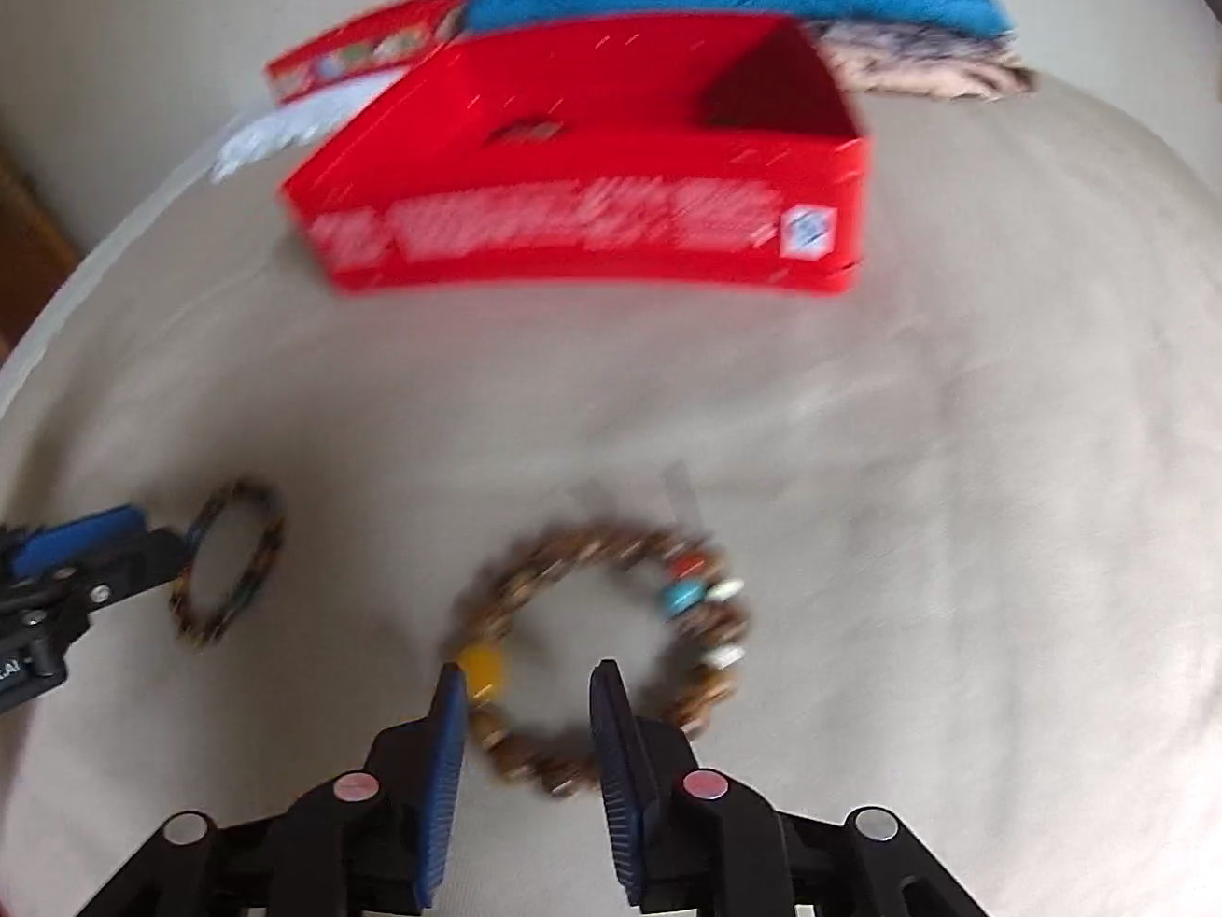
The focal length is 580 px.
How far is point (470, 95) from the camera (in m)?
0.335
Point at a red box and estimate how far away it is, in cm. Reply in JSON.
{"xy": [649, 145], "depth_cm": 15.6}
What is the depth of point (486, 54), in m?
0.301
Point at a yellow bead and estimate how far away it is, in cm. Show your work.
Pixel: (483, 663)
Opposite edges: (474, 642), (493, 700)
Size in the image = √((493 − 474)² + (700 − 642)²) = 61 px
Actual size ≈ 1.6 cm
Depth = focal length × actual size ÷ size in the image = 580 × 1.6 ÷ 61 = 15.2 cm
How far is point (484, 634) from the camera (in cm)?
15.7
